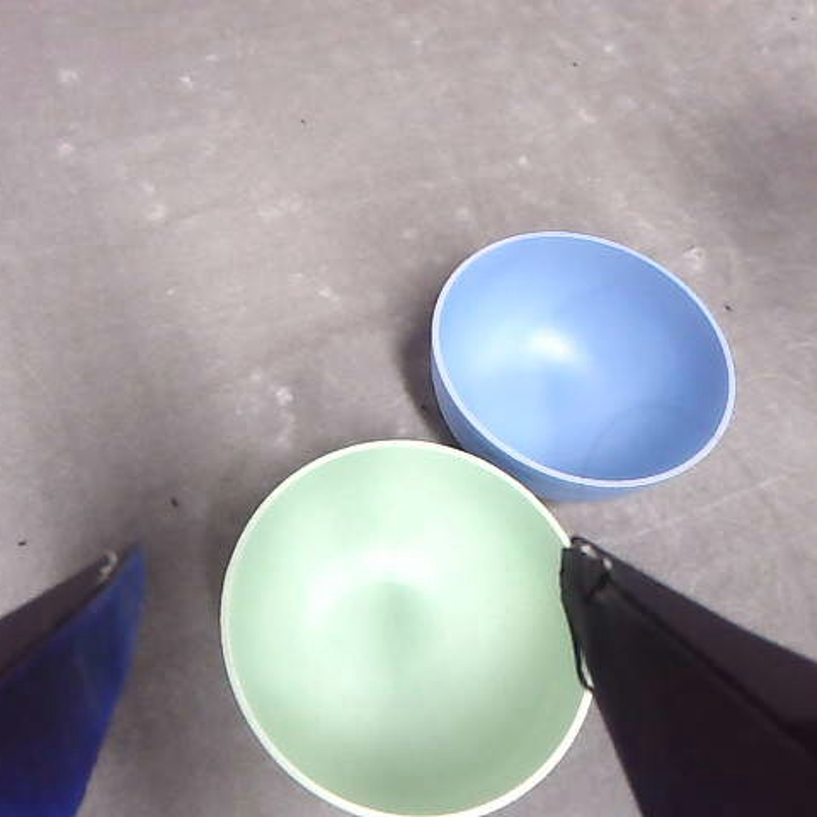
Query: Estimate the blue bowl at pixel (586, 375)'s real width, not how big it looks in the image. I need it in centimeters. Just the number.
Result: 14.6
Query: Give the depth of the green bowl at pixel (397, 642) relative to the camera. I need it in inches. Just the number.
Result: 14.3
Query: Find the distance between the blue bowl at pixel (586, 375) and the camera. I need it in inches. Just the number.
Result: 17.5
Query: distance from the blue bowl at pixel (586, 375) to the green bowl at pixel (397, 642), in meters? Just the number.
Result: 0.190
